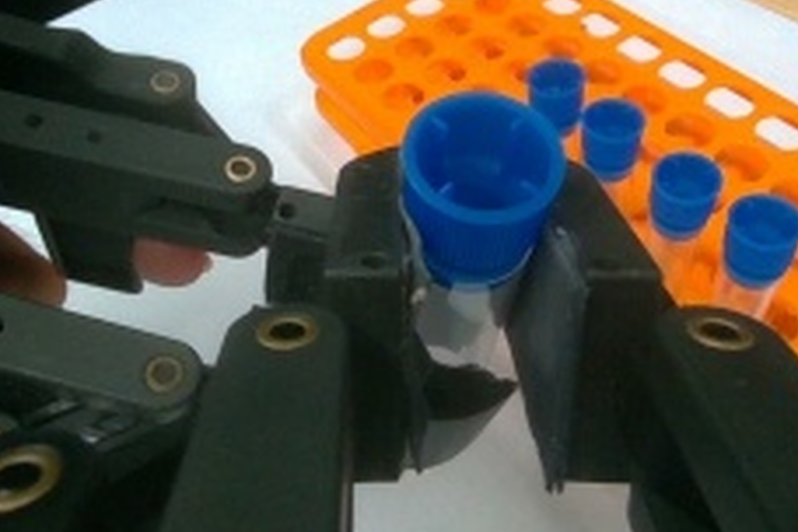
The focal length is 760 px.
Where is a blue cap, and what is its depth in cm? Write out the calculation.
Location: (764, 225)
Opposite edges: (764, 197), (764, 285)
Size in the image = 285 − 197 = 88 px
Real size ≈ 2.0 cm
Depth = focal length × real size ÷ size in the image = 760 × 2.0 ÷ 88 = 17.3 cm
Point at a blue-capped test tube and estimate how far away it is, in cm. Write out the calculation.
Location: (614, 120)
Opposite edges: (582, 143), (636, 156)
Size in the image = √((636 − 582)² + (156 − 143)²) = 56 px
Real size ≈ 1.4 cm
Depth = focal length × real size ÷ size in the image = 760 × 1.4 ÷ 56 = 19.0 cm
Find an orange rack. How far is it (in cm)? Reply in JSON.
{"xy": [491, 12], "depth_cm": 36.0}
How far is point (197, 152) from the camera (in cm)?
12.6
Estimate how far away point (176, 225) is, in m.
0.13
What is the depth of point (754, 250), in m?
0.17
